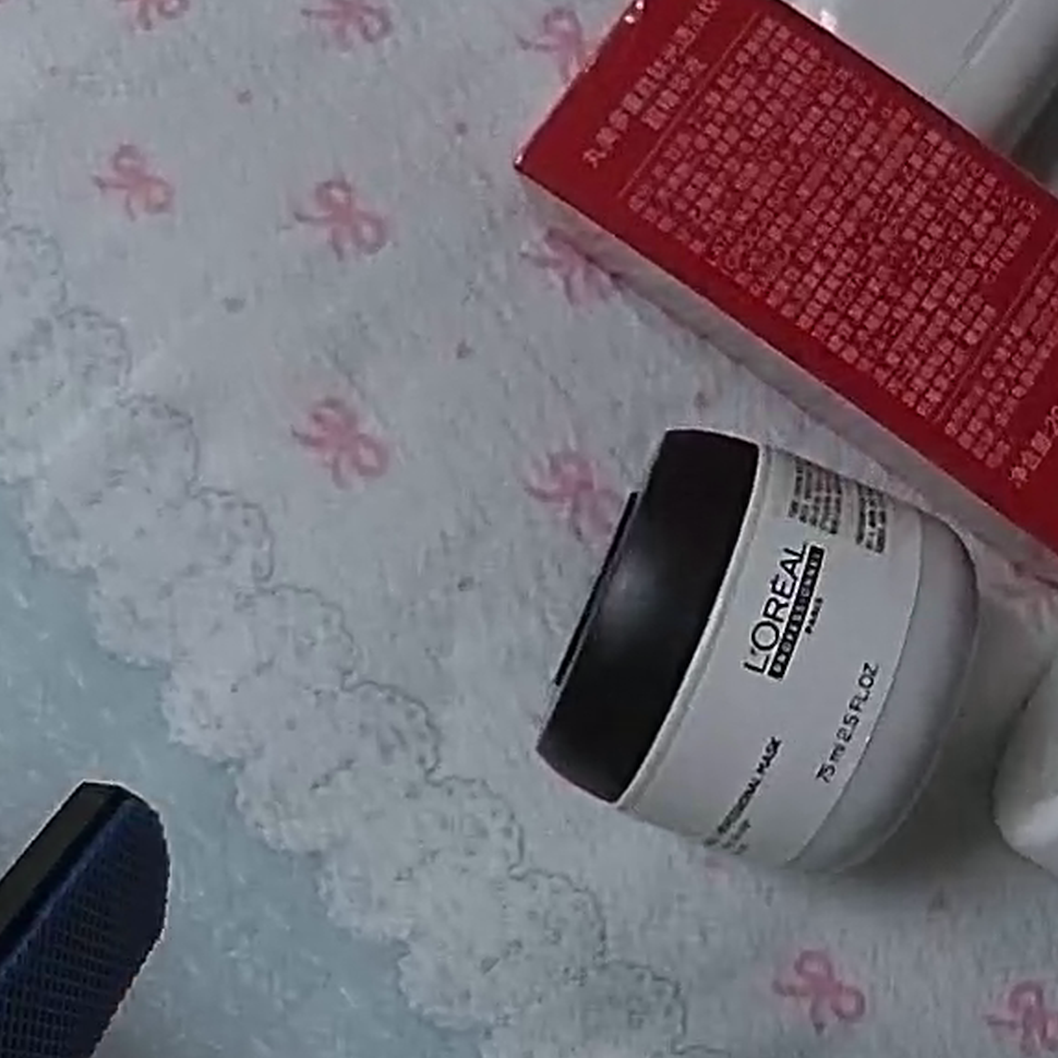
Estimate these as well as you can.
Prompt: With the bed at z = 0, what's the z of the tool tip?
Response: about 2.0 inches

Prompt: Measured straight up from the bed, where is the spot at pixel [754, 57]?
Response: about 1.5 inches

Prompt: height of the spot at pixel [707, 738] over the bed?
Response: about 1.8 inches

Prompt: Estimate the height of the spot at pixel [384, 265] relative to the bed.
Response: about 0.0 inches

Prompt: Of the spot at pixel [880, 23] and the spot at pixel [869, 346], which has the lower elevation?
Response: the spot at pixel [880, 23]

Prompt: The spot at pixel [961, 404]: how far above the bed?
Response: about 1.4 inches

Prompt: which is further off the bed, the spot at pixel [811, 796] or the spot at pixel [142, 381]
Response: the spot at pixel [811, 796]

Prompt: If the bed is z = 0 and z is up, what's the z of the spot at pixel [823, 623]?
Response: about 1.9 inches

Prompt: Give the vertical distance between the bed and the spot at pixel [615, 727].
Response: about 1.7 inches

